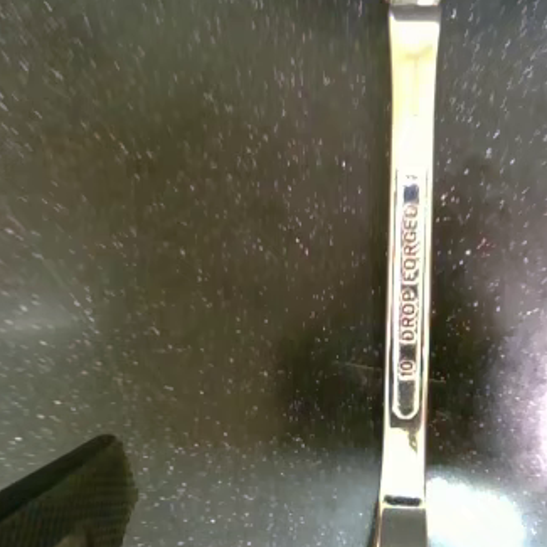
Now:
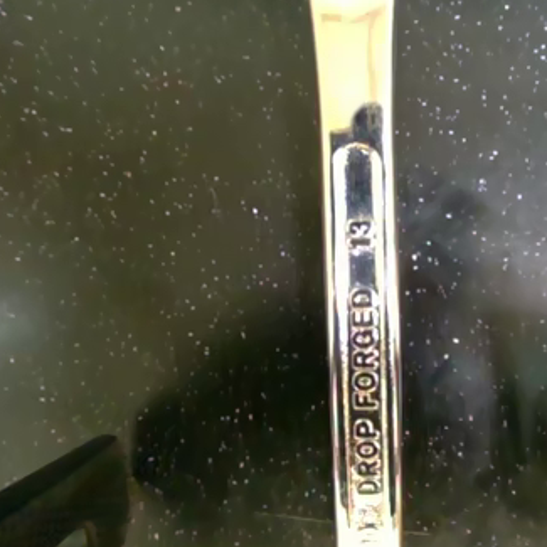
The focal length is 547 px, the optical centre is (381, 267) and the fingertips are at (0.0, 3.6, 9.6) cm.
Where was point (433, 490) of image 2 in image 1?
[448, 352]
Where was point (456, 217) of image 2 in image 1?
[471, 173]
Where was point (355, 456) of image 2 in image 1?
[401, 313]
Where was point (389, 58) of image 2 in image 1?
[433, 75]
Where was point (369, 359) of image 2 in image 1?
[413, 250]
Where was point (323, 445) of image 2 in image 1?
[379, 315]
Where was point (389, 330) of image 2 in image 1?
[426, 237]
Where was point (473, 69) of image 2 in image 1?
[485, 81]
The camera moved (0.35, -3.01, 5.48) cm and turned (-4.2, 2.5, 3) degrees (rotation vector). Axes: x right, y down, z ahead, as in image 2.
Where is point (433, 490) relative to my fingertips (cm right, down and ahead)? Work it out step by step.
Same point in image 1: (448, 352)
Lens distortion: small
Without the rotation = (448, 352) rotated by (4.2, -2.5, -3) degrees = (427, 308)
Disparity in y = 308 - 490 = -182 px
Pixels from centre = 308 - 267 = 41 px
Depth = (focal length · move down - pixels from centre · move ahead) / disparity = (547 · (-3.01) - 41 · 5.48) / (-182) = (-1646.47 - 224.68) / (-182) = -1871.15 / (-182) = 10.3 cm
Right of the camera = (x - centre x) · depth / focal length = (433 - 381) · 10.3 / 547 = 1.0 cm
Down from the camera = (y - centre y) · depth / focal length = (490 - 267) · 10.3 / 547 = 4.2 cm
From the fingertips = (right, down, depth) - fingertips = (1.0, 4.2, 10.3) - (0.0, 3.6, 9.6) = (1.0, 0.6, 0.7) cm
Between the fingers? yes
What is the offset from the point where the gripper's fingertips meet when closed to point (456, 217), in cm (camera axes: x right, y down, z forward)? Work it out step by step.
Same point in image 1: (471, 173)
Lens distortion: small
Without the rotation = (471, 173) rotated by (4.2, -2.5, -3) degrees = (442, 128)
Disparity in y = 128 - 217 = -89 px
Pixels from centre = 128 - 267 = -139 px
Depth = (focal length · move down - pixels from centre · move ahead) / disparity = (547 · (-3.01) - (-139) · 5.48) / (-89) = (-1646.47 - (-761.72)) / (-89) = -884.75 / (-89) = 9.9 cm
Right of the camera = (x - centre x) · depth / focal length = (456 - 381) · 9.9 / 547 = 1.4 cm
Down from the camera = (y - centre y) · depth / focal length = (217 - 267) · 9.9 / 547 = -0.9 cm
From the fingertips = (right, down, depth) - fingertips = (1.4, -0.9, 9.9) - (0.0, 3.6, 9.6) = (1.4, -4.5, 0.3) cm
Between the fingers? no
